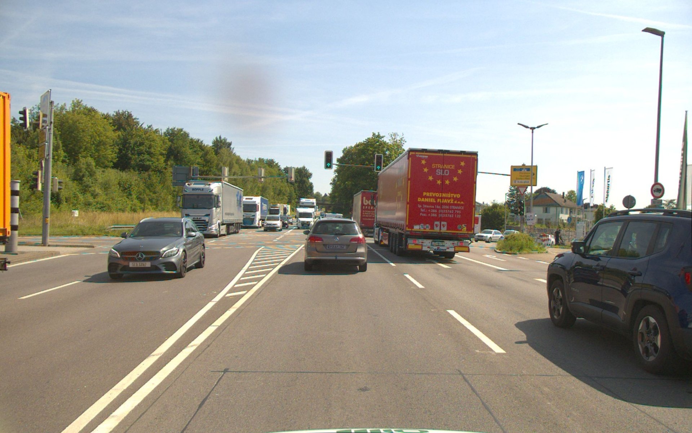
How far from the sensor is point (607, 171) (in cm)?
6022

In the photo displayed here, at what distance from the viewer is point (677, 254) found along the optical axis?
5.78m

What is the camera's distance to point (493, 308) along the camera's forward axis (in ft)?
32.9

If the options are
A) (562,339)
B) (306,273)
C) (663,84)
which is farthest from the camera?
(663,84)

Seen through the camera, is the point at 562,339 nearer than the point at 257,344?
No

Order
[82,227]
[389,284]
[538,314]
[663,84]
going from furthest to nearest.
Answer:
1. [82,227]
2. [663,84]
3. [389,284]
4. [538,314]

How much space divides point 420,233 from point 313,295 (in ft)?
33.8

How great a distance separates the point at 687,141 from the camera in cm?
3747

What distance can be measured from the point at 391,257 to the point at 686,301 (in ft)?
56.6

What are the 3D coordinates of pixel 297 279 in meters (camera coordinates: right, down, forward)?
(-1.33, 1.54, 14.18)

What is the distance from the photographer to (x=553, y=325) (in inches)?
336

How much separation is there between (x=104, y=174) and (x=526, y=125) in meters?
59.0

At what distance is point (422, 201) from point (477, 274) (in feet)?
16.3

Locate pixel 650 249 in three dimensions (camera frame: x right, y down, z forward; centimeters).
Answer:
(348, 40, 678)

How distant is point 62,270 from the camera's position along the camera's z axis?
17.3m

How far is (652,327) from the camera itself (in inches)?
238

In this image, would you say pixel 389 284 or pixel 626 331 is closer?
pixel 626 331

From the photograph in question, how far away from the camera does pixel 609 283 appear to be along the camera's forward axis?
7.03 meters

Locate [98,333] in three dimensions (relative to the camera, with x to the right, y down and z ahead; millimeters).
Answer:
(-3418, 1547, 7857)

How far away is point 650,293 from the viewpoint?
6.14 meters

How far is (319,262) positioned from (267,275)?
4.51 feet

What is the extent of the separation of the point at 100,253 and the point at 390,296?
16.9 metres

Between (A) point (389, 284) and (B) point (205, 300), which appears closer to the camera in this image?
(B) point (205, 300)
